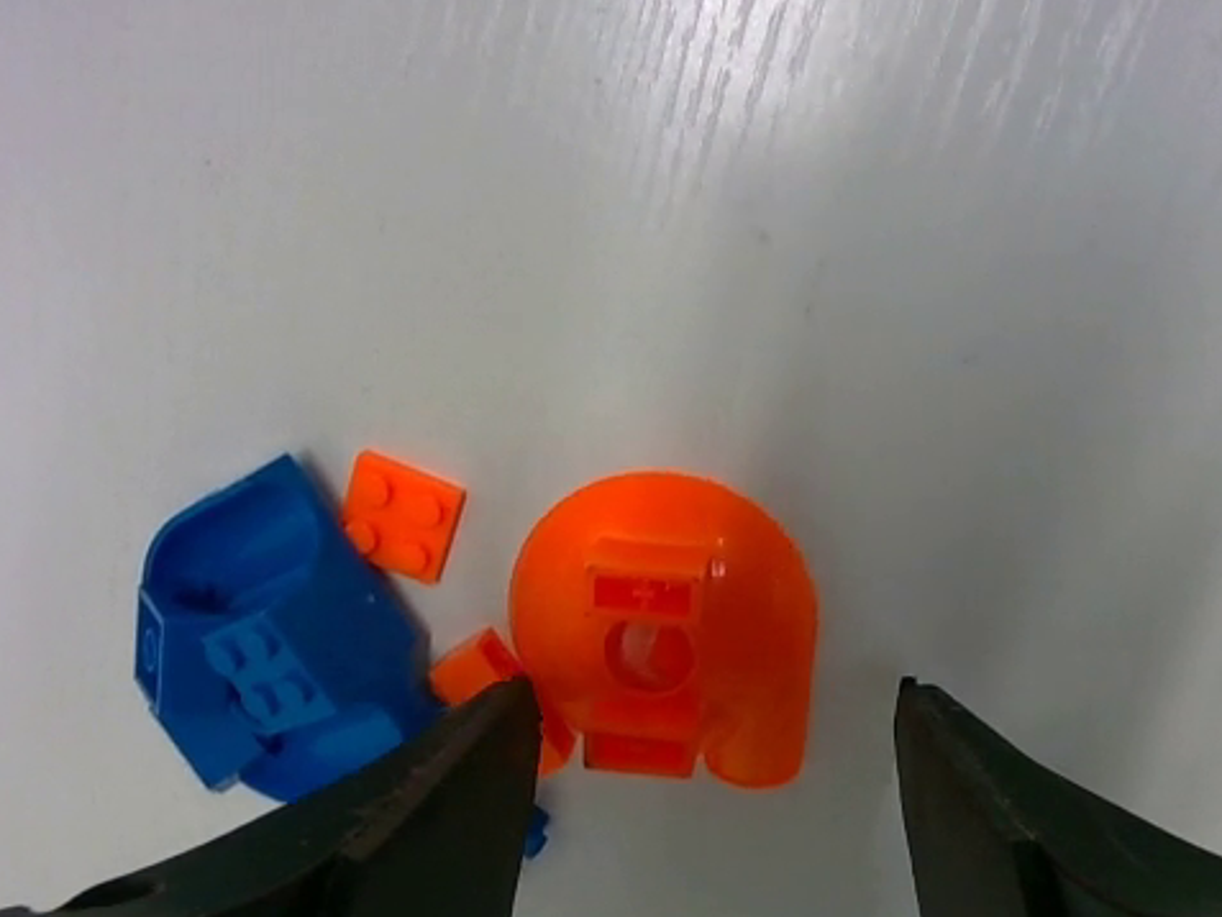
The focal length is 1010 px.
If the orange round lego at pixel column 659, row 592 rested centered on top of the small orange brick at pixel column 403, row 513, would it hide the small orange brick at pixel column 403, row 513 from a camera looking straight down? Answer: yes
If the small orange brick at pixel column 403, row 513 tows the orange round lego at pixel column 659, row 592 behind it, which way is the pair heading in the image, right or left? Answer: left
In image terms, which way, right or left, should the gripper shift to go from the orange round lego at pixel column 659, row 592 over to the small orange brick at pixel column 403, row 513? Answer: left
Which word should not go in the gap of 'in real life, the small orange brick at pixel column 403, row 513 is ___ than the orange round lego at pixel column 659, row 592', bigger or smaller? Answer: bigger
